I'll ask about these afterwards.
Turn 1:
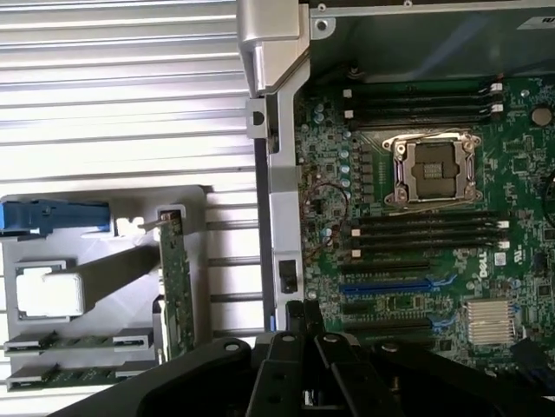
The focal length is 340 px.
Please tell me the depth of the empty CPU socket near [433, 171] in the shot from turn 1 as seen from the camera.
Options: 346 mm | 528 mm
346 mm
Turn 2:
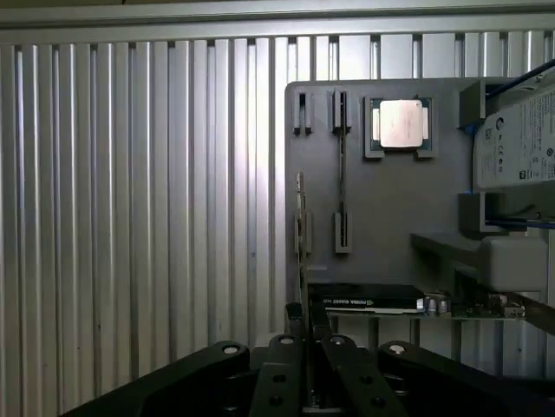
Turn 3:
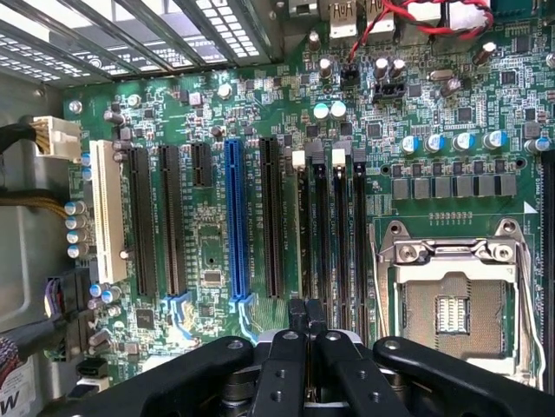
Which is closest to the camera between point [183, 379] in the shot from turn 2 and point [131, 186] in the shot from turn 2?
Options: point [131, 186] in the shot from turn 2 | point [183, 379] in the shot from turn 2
point [183, 379] in the shot from turn 2
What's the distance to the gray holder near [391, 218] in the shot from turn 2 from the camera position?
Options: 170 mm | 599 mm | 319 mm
319 mm
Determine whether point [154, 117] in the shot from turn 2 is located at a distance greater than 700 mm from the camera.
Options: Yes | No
No
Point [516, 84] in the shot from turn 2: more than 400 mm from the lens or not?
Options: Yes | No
No
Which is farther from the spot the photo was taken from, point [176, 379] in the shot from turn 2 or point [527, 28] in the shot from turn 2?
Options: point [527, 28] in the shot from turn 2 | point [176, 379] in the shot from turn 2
point [527, 28] in the shot from turn 2
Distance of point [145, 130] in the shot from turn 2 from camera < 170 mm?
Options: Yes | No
No
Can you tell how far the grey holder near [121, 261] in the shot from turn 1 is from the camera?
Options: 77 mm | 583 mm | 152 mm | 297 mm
297 mm
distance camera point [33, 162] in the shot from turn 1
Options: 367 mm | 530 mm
367 mm
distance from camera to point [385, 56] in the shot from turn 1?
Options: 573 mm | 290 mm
290 mm
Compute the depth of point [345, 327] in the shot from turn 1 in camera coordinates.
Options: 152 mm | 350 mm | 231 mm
350 mm
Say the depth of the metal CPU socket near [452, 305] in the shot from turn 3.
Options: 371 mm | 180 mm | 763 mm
180 mm
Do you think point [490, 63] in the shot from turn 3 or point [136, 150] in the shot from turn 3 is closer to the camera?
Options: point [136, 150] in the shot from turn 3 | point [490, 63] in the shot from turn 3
point [490, 63] in the shot from turn 3
